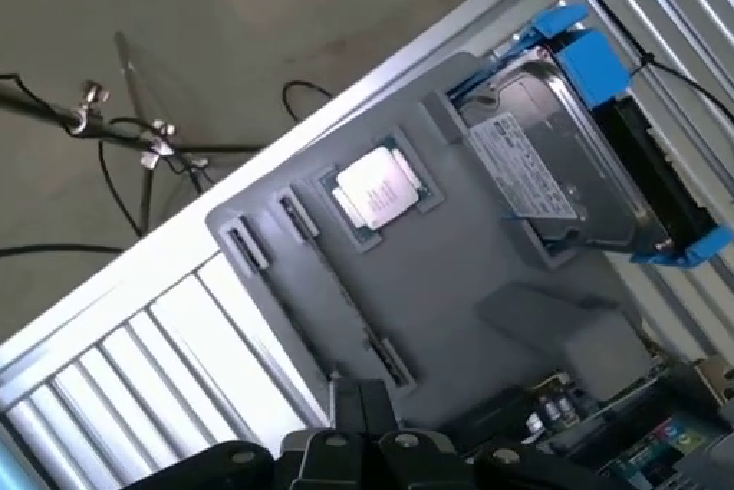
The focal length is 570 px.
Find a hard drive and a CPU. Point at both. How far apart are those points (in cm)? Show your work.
Hard drive: pixel (559, 157), depth ≈ 25.2 cm
CPU: pixel (375, 188), depth ≈ 35.3 cm
Gap across the image ≈ 7.3 cm
Depth gap = 35.3 − 25.2 = 10.1 cm
Straight-line distance = √(gap across the image² + depth gap²) = √(7.3² + 10.1²) = 12.5 cm
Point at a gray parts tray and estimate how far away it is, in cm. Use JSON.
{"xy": [473, 250], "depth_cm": 36.6}
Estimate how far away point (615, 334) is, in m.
0.227
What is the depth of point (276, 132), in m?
1.225
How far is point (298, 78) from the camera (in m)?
1.234
